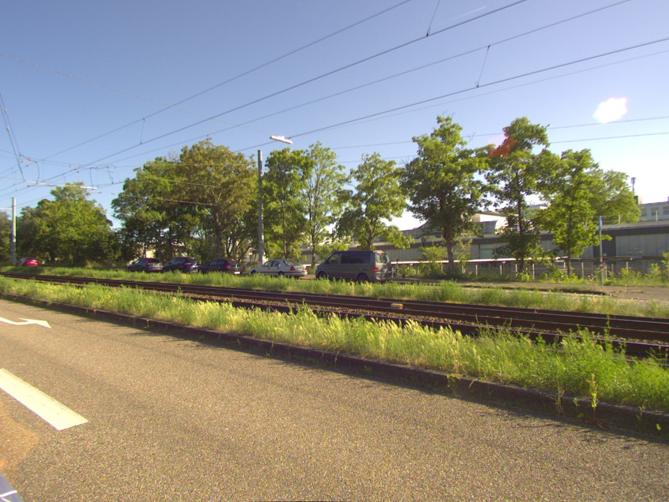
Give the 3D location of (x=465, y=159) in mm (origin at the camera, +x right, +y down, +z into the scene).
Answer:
(8156, -5602, 26778)

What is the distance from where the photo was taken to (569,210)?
25.5m

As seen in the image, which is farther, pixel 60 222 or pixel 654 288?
pixel 60 222

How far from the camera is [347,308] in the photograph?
12010 millimetres

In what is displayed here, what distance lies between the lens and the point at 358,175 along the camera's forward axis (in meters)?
35.3

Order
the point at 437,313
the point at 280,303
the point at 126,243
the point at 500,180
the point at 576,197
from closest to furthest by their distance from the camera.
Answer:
1. the point at 437,313
2. the point at 280,303
3. the point at 576,197
4. the point at 500,180
5. the point at 126,243

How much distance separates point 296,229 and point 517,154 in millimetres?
19952

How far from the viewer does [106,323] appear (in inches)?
359

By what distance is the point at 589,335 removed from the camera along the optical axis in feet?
26.0

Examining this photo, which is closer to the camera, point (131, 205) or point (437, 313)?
point (437, 313)

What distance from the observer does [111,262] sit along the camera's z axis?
201 feet

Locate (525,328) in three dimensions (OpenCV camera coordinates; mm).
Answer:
(4022, 1589, 9121)

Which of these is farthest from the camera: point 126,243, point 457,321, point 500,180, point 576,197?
point 126,243

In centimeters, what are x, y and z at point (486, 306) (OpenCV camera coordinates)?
(421, 151, 1194)

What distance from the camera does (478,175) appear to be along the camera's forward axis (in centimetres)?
2948

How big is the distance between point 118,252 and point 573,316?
210 feet

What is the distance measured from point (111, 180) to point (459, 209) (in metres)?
21.2

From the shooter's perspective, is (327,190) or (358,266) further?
(327,190)

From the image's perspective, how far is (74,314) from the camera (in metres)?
10.6

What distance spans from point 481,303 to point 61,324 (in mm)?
10978

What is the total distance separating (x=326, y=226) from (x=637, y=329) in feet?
97.6

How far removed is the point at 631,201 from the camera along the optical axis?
79390mm

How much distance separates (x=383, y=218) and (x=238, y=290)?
21100 mm
